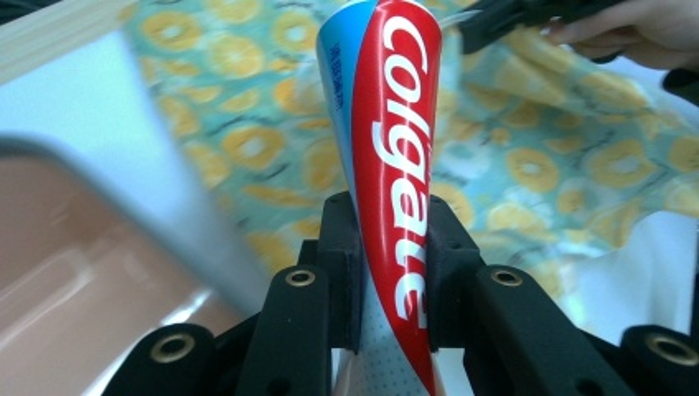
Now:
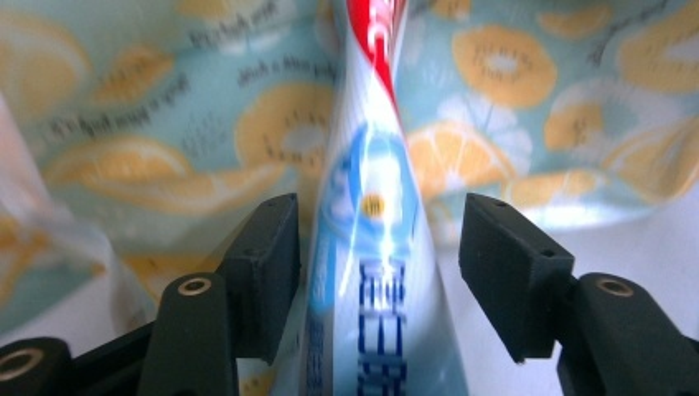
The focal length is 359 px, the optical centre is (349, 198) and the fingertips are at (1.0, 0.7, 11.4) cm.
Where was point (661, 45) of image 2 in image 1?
[610, 161]
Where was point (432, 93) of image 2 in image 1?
[498, 186]
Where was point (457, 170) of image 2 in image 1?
[517, 224]
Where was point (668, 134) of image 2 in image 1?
[614, 211]
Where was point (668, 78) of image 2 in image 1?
[613, 179]
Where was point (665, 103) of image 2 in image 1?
[612, 193]
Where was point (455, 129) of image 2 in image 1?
[512, 204]
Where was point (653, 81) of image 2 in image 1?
[606, 181]
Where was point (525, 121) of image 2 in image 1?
[546, 198]
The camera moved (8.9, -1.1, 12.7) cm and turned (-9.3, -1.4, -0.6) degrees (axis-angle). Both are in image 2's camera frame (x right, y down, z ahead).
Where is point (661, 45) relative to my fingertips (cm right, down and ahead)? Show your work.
Match in image 1: (610, 161)
Lens distortion: small
With the camera's turn undone = (610, 161) rotated by (9.3, 1.4, 0.6) degrees = (633, 102)
Parallax in y = 102 - 45 = 57 px
Pixels from centre = 102 - 198 = -96 px
Depth = (focal length × move down - pixels from centre × move ahead) / parallax = (359 × (-1.1) - (-96) × 12.7) / 57 = (-394.9 - (-1219.2)) / 57 = 824.3 / 57 = 14.5 cm
Right of the camera = (x - centre x) × depth / focal length = (661 - 349) × 14.5 / 359 = 12.6 cm
Down from the camera = (y - centre y) × depth / focal length = (45 - 198) × 14.5 / 359 = -6.2 cm
From the fingertips = (right, down, depth) - fingertips = (12.6, -6.2, 14.5) - (1.0, 0.7, 11.4) = (11.6, -6.9, 3.1) cm
Between the fingers? no
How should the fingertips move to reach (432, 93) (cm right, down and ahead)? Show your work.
Match in image 1: (498, 186)
Lens distortion: small
With the camera's turn undone = (498, 186) rotated by (9.3, 1.4, 0.6) degrees = (512, 128)
Parallax in x = 512 - 432 = 80 px
Pixels from centre = 512 - 349 = 163 px
Depth = (focal length × move right - pixels from centre × move ahead) / parallax = (359 × 8.9 - 163 × 12.7) / 80 = (3195.1 - 2070.1) / 80 = 1125 / 80 = 14.1 cm
Right of the camera = (x - centre x) × depth / focal length = (432 - 349) × 14.1 / 359 = 3.3 cm
Down from the camera = (y - centre y) × depth / focal length = (93 - 198) × 14.1 / 359 = -4.1 cm
From the fingertips = (right, down, depth) - fingertips = (3.3, -4.1, 14.1) - (1.0, 0.7, 11.4) = (2.3, -4.8, 2.7) cm
Between the fingers? no
